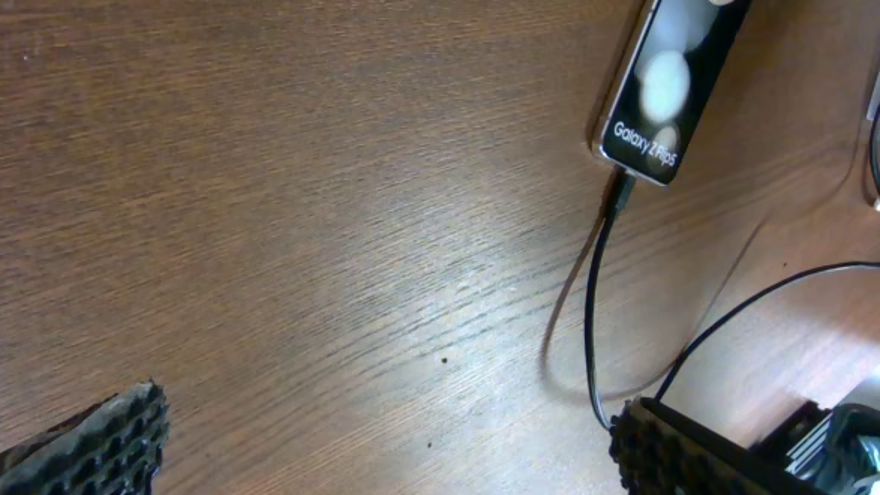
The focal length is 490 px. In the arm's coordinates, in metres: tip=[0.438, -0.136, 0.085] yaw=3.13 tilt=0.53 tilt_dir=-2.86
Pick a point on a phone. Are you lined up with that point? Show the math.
Phone: at (694, 5)
Going straight down, the gripper lands at: (266, 268)
Error right in the image ~ 0.213 m
Error up in the image ~ 0.103 m
Image right, in the arm's axes = (cos(yaw), sin(yaw)) = (cos(3.13), sin(3.13)) = (-1.000, 0.012)
Image up, in the arm's axes = (-sin(yaw), cos(yaw)) = (-0.012, -1.000)
Move = error right * image right + error up * image up = 0.213 * (-1.000, 0.012) + 0.103 * (-0.012, -1.000) = (-0.214, -0.100) m
Goal = tip + move = (0.438, -0.136) + (-0.214, -0.100) = (0.224, -0.236) m
Distance to move = sqrt((-0.214)**2 + (-0.100)**2) = 0.236 m
Lined up (within 0.02 m)? 0.236 >= 0.02, so no
